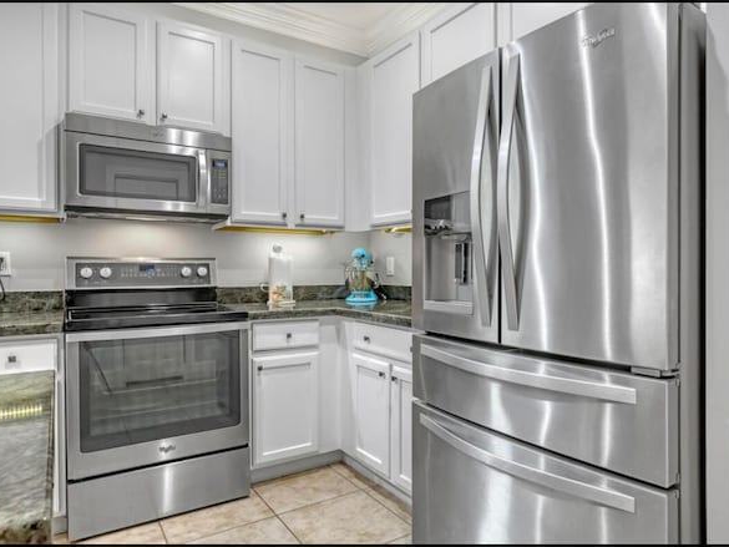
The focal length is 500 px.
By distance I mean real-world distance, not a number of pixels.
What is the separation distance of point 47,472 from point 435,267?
1.29 metres

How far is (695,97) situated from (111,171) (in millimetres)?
2137

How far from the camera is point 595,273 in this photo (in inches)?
45.1

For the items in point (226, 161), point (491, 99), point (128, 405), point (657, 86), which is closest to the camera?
point (657, 86)

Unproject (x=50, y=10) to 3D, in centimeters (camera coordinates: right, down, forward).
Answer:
(-134, -112, 212)

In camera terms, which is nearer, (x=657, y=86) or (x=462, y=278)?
(x=657, y=86)

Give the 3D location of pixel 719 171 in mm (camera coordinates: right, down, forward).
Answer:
(765, -220, 1073)

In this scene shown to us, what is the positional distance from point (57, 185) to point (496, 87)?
6.08 ft

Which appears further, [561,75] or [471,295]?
[471,295]

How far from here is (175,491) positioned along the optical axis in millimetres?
2110

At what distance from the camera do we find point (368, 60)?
300cm

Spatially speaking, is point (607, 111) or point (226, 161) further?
point (226, 161)

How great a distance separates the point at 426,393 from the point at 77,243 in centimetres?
185

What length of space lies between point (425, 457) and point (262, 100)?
1.95 metres

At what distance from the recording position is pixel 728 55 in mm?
1059

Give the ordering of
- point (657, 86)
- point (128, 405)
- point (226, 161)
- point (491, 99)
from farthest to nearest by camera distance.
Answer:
point (226, 161)
point (128, 405)
point (491, 99)
point (657, 86)

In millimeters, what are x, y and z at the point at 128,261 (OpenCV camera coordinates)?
(-1127, -60, 2386)

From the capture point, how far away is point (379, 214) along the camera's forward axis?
8.84 feet

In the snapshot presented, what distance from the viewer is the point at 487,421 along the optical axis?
1.41 m

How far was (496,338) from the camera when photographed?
1.38 meters

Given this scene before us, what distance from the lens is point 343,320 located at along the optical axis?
2510mm

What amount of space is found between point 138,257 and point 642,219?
2.21 m

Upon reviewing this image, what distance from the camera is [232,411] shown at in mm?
2253
